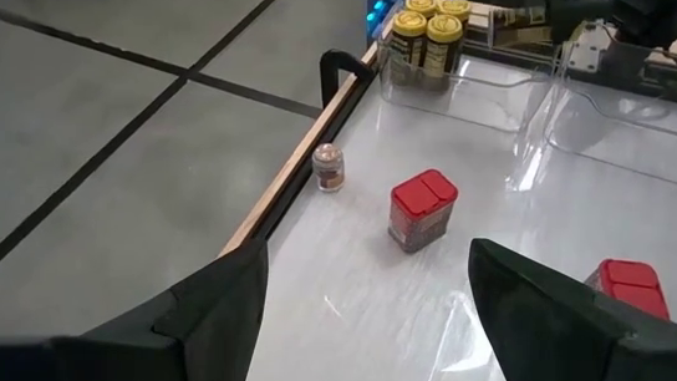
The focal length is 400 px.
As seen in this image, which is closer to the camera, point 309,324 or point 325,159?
point 309,324

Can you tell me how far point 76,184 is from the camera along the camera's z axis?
172.9 cm

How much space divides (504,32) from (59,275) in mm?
1647

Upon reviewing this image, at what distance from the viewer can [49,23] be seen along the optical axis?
2.58 meters

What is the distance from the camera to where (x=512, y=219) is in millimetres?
508

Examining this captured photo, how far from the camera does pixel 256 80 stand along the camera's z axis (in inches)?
83.01

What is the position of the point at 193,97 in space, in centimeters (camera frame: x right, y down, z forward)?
(-74.0, -47.3, 204.5)

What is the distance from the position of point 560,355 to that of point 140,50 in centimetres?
270.4

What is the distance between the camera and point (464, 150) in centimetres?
58.1

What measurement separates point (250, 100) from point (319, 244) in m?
1.65

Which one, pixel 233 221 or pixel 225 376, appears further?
pixel 233 221

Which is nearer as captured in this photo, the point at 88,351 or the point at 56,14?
the point at 88,351

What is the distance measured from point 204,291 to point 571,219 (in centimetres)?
53.4

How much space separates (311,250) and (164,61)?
215.0 centimetres

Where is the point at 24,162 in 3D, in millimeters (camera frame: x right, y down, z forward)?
(-1446, -129, 1826)

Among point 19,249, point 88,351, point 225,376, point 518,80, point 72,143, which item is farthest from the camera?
point 72,143

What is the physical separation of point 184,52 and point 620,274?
2.40 meters

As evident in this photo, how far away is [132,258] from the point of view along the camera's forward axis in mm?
1494

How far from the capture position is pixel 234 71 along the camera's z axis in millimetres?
2166

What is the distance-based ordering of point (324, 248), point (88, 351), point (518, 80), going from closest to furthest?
1. point (88, 351)
2. point (324, 248)
3. point (518, 80)

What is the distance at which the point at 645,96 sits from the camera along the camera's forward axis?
2.040ft

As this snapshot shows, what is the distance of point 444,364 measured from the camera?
0.41 meters

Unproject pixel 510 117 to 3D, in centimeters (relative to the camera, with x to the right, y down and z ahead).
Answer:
(26.3, -11.1, 61.3)
